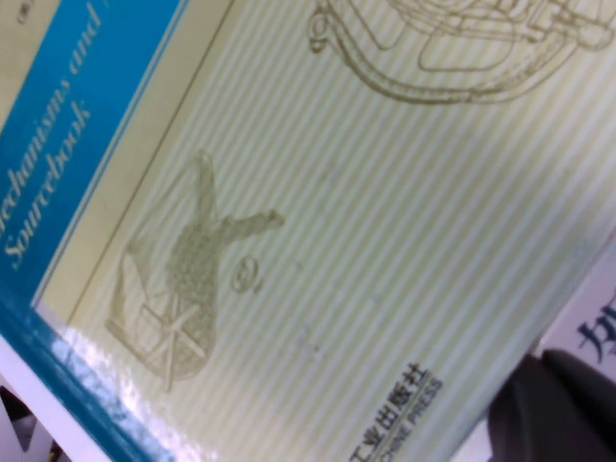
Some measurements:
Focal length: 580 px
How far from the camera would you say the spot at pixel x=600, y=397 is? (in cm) 10 centimetres.
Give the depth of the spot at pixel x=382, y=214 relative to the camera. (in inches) 5 inches.
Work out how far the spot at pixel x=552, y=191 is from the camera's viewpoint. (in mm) 102 millimetres.
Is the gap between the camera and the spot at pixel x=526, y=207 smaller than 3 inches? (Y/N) N.
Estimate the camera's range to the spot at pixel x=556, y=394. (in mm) 96 millimetres.
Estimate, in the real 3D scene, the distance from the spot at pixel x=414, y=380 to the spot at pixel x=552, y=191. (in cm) 4 centimetres.
